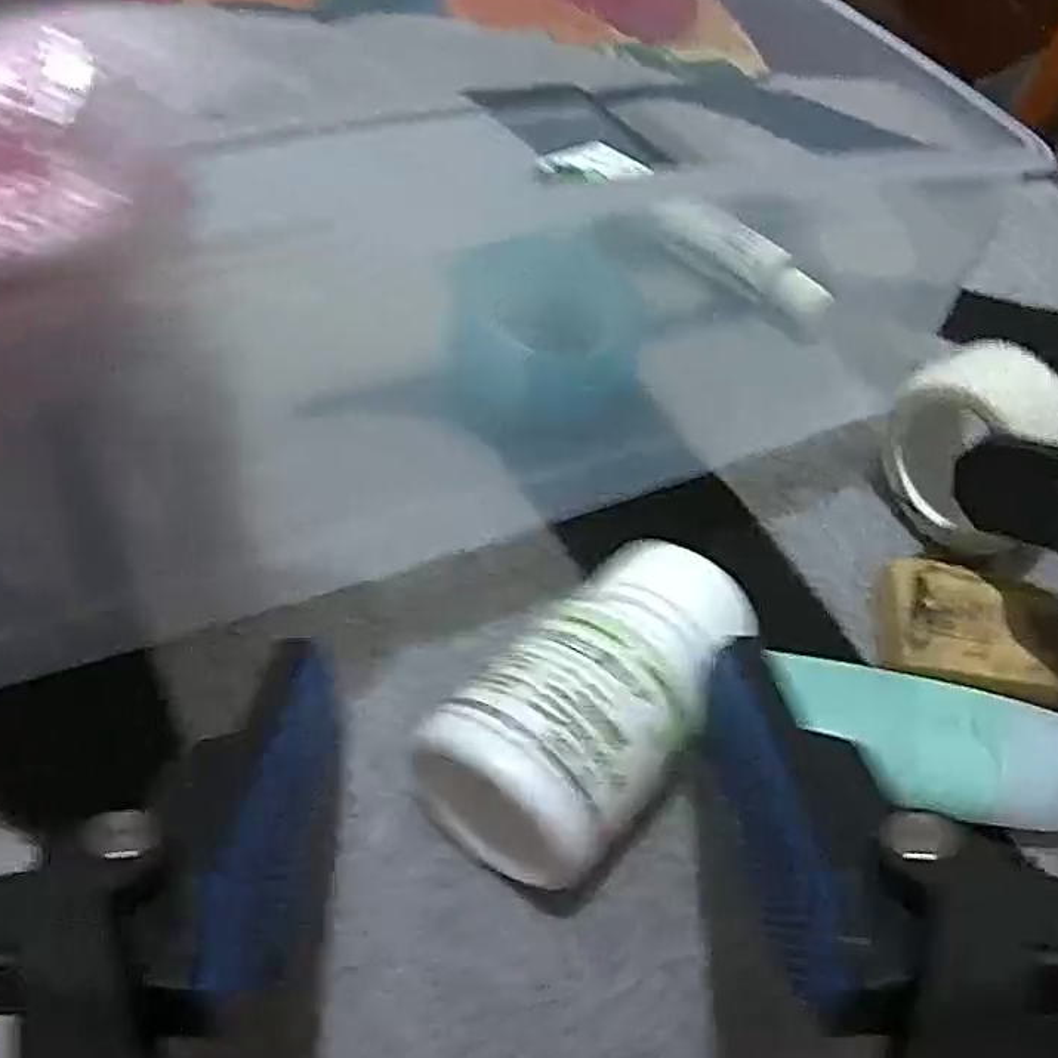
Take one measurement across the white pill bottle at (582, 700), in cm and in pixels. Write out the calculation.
True size ≈ 2.7 cm
Edges: (520, 638), (663, 780)
Apparent size = √((663 − 520)² + (780 − 638)²) = 202 px
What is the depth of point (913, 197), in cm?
14.0
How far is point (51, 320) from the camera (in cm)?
8.0
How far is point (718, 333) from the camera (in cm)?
14.3
